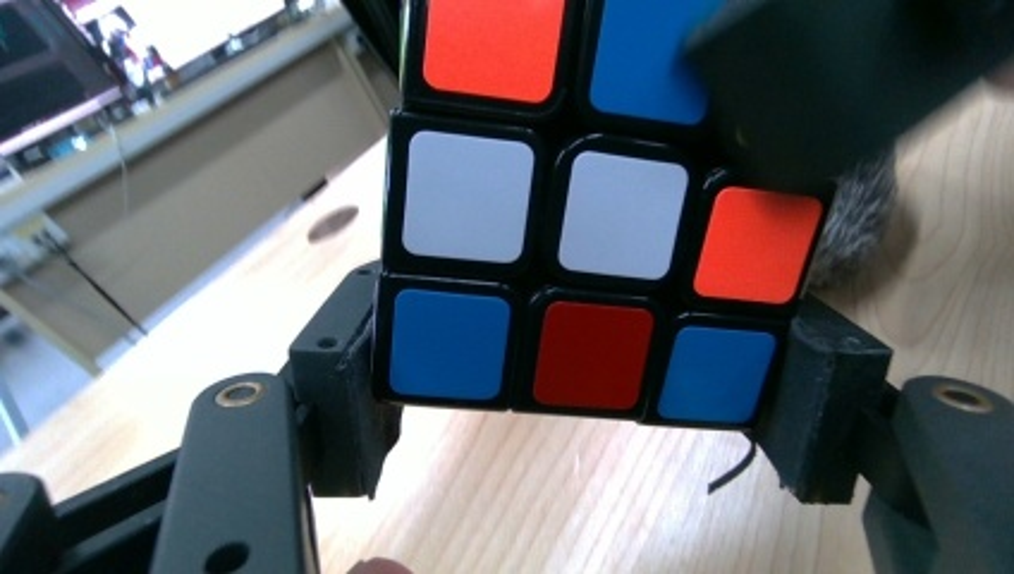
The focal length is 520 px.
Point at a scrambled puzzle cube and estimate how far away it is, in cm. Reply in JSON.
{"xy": [589, 288], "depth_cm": 7.7}
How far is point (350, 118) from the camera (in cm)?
179.5
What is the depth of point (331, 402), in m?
0.073
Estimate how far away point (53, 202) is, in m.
1.219
